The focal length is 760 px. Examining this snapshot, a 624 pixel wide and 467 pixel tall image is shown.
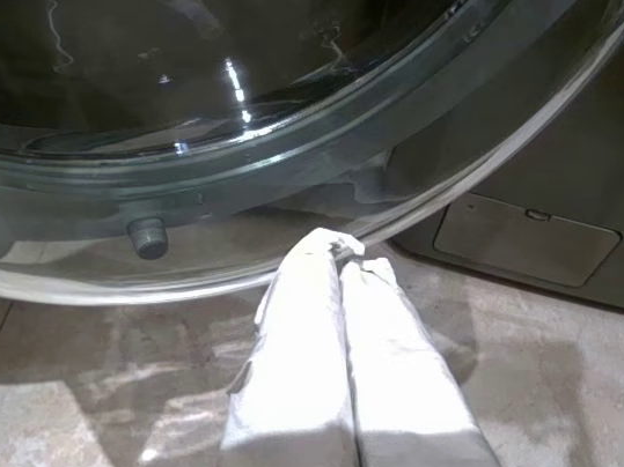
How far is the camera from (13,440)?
741 mm

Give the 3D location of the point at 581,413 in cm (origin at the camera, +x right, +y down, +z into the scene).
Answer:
(28.0, 18.9, 79.5)

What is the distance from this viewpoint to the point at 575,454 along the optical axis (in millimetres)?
769

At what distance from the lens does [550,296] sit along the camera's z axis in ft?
2.846

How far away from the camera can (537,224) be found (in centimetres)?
75.8

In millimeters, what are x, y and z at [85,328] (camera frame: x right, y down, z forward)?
(-250, 104, 814)

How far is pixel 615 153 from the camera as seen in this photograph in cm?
66.2

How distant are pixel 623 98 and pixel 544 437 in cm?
35.3

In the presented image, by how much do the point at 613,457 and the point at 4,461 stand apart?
61.6 cm

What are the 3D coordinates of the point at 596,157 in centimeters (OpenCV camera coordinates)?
(23.9, -6.3, 66.9)

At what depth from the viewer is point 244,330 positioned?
2.706 feet

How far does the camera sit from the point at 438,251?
2.757 ft

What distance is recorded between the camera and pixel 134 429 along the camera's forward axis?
0.755 metres

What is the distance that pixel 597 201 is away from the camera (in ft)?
2.343
